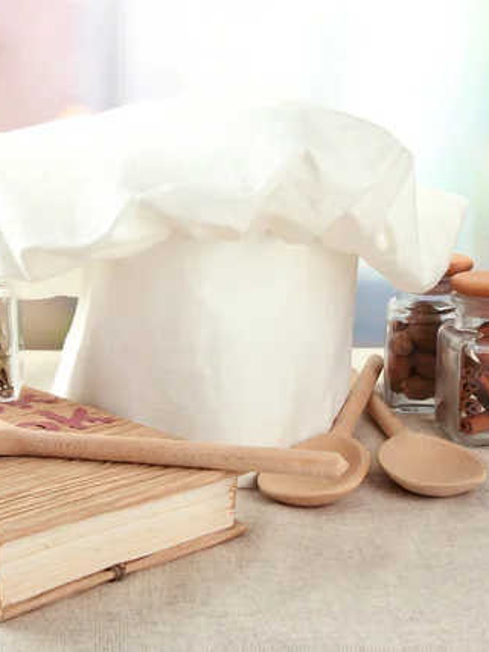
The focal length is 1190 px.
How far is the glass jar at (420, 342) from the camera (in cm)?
87.0
